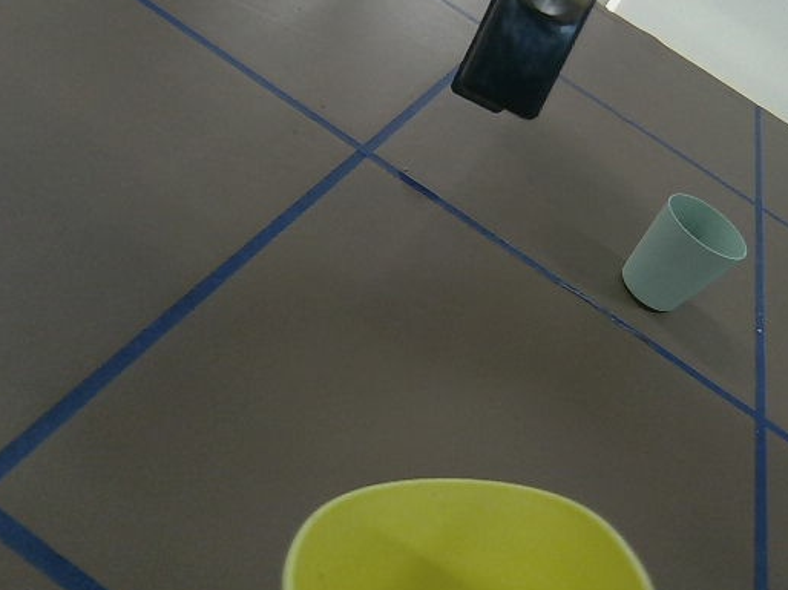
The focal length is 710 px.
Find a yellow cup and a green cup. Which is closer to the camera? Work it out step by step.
Yellow cup: at (408, 544), depth ≈ 18.5 cm
Green cup: at (690, 244), depth ≈ 58.2 cm
Compare the depths: 18.5 < 58.2
Closer to the camera: yellow cup
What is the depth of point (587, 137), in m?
0.840
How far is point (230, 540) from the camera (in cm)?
33.9
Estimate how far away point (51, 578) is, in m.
0.296
